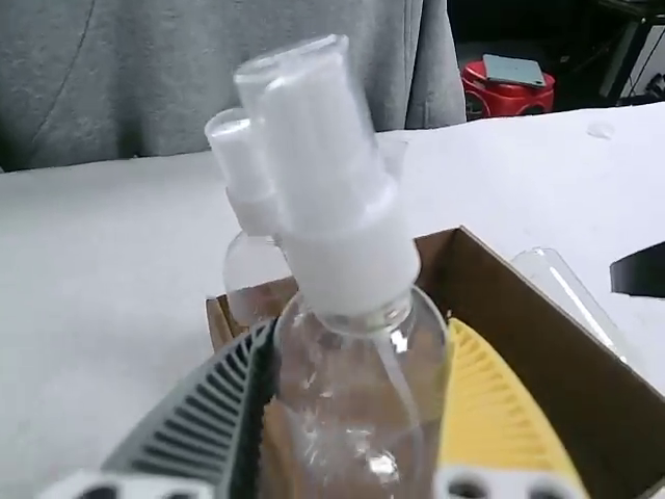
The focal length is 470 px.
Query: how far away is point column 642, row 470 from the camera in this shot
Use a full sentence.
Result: The camera's distance to point column 642, row 470 comes out to 22.4 centimetres.
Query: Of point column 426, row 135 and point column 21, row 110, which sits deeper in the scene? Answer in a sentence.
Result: Of point column 426, row 135 and point column 21, row 110, the one with the larger depth is point column 426, row 135.
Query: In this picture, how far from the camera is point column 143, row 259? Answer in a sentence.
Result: From where the picture was taken, point column 143, row 259 is about 36.2 centimetres away.
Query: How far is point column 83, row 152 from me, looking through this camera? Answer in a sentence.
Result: Point column 83, row 152 has a depth from the camera of 46.2 centimetres.
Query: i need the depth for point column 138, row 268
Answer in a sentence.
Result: Point column 138, row 268 lies at roughly 35.4 centimetres from the camera.
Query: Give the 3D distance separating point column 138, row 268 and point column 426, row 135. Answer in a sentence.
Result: The 3D distance between point column 138, row 268 and point column 426, row 135 comes to 34.1 centimetres.
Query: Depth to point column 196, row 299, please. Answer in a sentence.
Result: The picture puts point column 196, row 299 at a depth of 32.9 centimetres.
